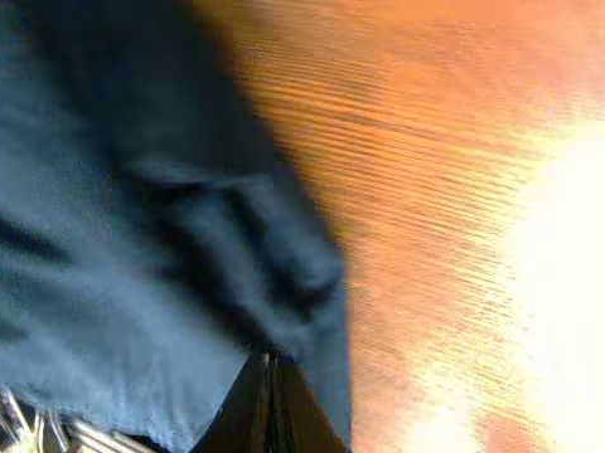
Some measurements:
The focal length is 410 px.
> the depth at pixel (x=221, y=208)? Tell me briefly.
158 millimetres.
> How far away from the viewer does pixel (x=98, y=252) sit? Tell me briefly.
Around 186 millimetres.
> Which is the closer of the two, pixel (x=233, y=291) or pixel (x=217, y=422)? Tell me briefly.
Pixel (x=217, y=422), it seems.
> I'm trying to tell which is farther from the camera, pixel (x=115, y=285) or pixel (x=415, y=180). Answer in a sentence.
Pixel (x=115, y=285) is further away.
> So how far away from us is pixel (x=309, y=410) in this picture? Tell me briefly.
66 millimetres, roughly.
> What's the distance between pixel (x=221, y=208) and pixel (x=217, y=422)? Tell me briefly.
Approximately 105 millimetres.
